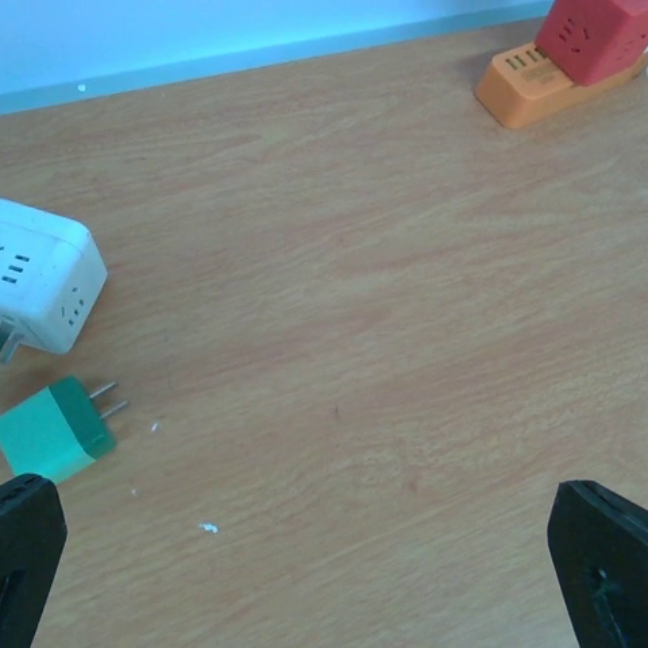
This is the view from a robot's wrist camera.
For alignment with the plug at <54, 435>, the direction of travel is left.
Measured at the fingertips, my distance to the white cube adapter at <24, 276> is 0.21 m.
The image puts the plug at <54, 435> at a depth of 0.25 m.
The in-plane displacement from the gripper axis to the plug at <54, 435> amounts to 0.12 m to the left and 0.09 m down.
